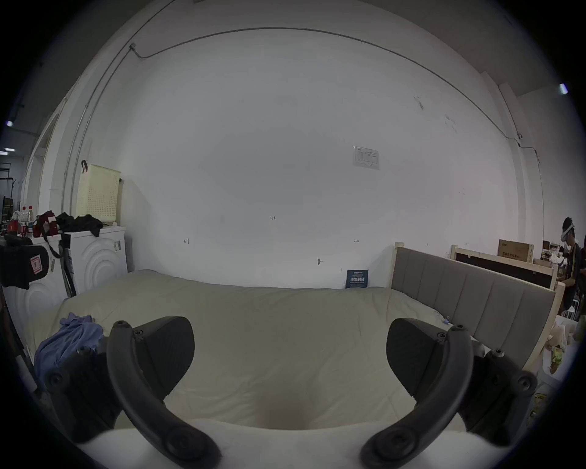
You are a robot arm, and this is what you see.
What distance is there between pixel (x=311, y=210) and pixel (x=314, y=256)? Measure in mm.
Answer:
323 millimeters.
What distance is there between pixel (x=167, y=135) and pixel (x=374, y=244)? Measure in mm.
Answer:
1908 millimeters.
What distance is there between pixel (x=433, y=157) and pixel (x=268, y=331)? Measure in mm.
Answer:
1885 millimeters.
distance camera pixel (x=374, y=244)
Measure in mm.
Answer:
1214 millimeters.
Depth order question: does pixel (x=167, y=135) come after pixel (x=268, y=331) going away from the camera? True or false?
Answer:
True.
What's the distance to pixel (x=314, y=256) from the camera position? Measure in mm.
Answer:
1192 millimeters.
Tell me the distance from the viewpoint to pixel (x=419, y=331). Measure in mm.
Answer:
56 millimeters.
What's the distance from my viewpoint to pixel (x=433, y=157)? Measure in mm.
Answer:
1174 millimeters.
